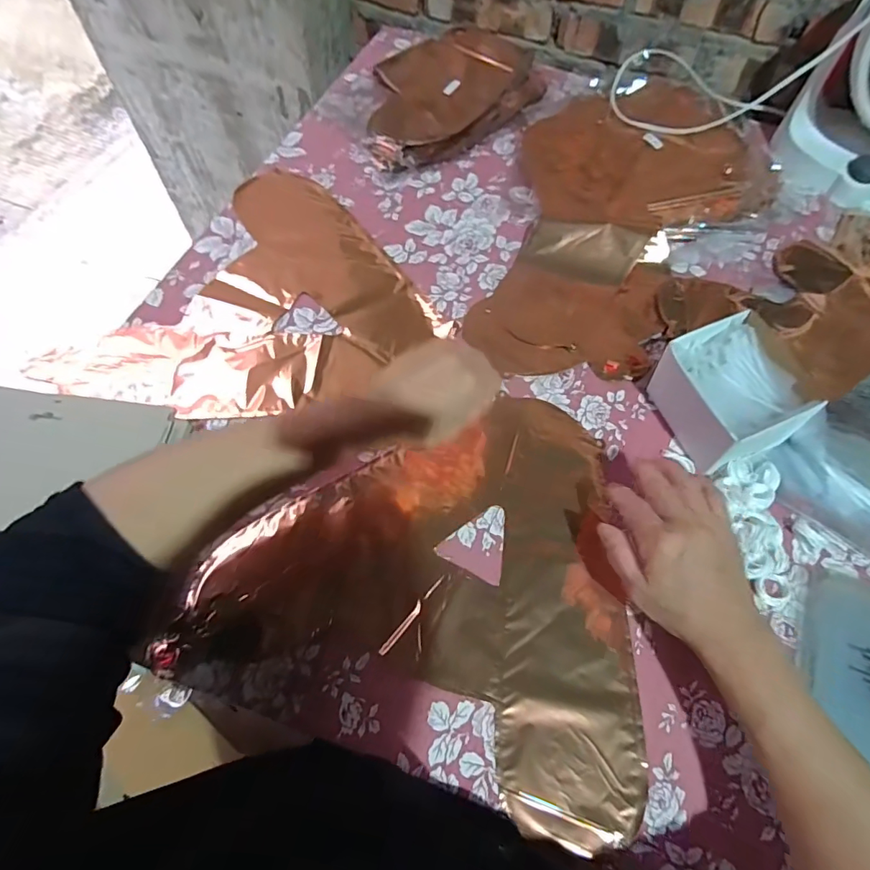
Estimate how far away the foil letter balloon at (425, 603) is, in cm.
43.2
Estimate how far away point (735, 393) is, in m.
0.415
